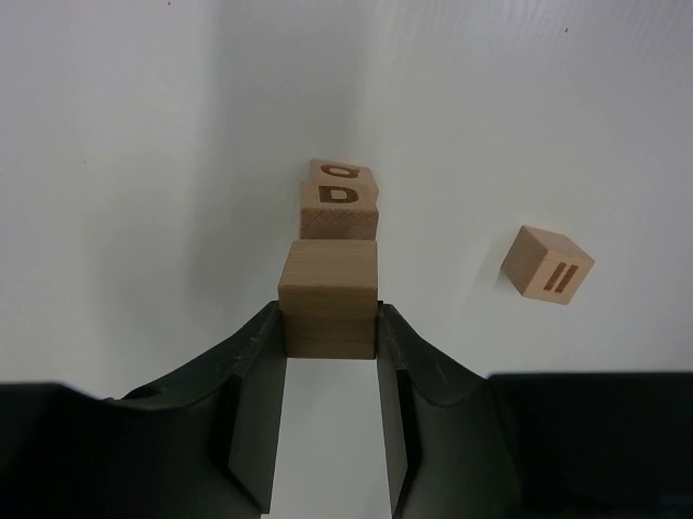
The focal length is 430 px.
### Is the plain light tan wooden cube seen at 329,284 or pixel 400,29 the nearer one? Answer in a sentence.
The plain light tan wooden cube seen at 329,284 sits closer.

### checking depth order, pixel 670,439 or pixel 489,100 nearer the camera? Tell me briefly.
Pixel 670,439, I think.

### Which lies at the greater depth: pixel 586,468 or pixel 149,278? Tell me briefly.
Looks like pixel 149,278.

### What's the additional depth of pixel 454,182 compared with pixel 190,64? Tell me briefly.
Something like 4.2 centimetres.

